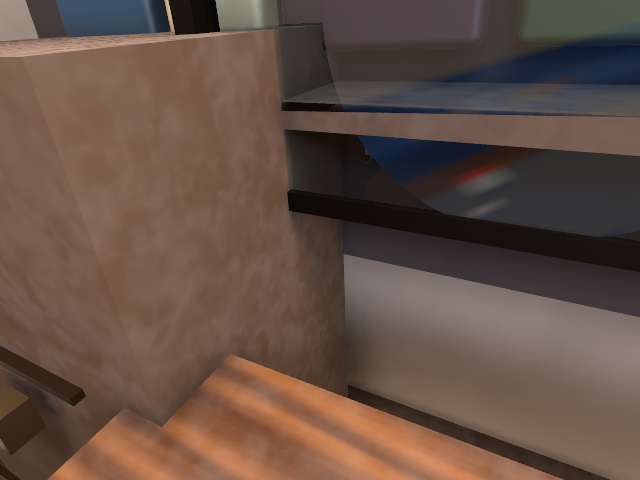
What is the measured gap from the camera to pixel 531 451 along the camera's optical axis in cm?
109.4

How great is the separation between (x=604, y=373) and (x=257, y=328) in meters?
0.837

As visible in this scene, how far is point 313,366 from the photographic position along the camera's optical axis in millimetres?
666

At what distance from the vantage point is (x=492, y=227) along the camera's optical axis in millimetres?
395

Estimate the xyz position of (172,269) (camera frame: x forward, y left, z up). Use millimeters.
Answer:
(347, 126, -25)

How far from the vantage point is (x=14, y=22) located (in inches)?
39.84

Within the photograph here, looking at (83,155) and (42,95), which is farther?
(83,155)

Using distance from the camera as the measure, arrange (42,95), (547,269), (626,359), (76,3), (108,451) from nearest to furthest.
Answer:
(42,95) → (108,451) → (547,269) → (76,3) → (626,359)

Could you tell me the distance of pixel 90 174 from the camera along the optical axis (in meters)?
0.266

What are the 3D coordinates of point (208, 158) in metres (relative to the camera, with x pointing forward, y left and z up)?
(0.361, 0.099, 0.073)

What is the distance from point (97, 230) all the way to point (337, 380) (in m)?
0.611

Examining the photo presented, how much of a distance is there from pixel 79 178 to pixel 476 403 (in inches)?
44.79

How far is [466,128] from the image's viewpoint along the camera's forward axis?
36.9 cm

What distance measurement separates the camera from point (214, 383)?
411 mm

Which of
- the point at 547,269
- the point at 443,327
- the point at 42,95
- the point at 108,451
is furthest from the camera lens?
the point at 443,327

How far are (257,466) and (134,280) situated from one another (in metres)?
0.181

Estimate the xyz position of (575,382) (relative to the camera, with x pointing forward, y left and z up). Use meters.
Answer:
(0.940, -0.593, -0.331)

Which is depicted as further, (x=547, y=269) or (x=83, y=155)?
(x=547, y=269)

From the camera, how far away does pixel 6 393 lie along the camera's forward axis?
0.466 metres

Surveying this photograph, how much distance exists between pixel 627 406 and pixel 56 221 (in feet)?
3.742

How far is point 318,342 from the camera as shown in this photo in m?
0.667

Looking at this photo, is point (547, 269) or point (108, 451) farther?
point (547, 269)

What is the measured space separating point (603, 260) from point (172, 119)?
15.29 inches
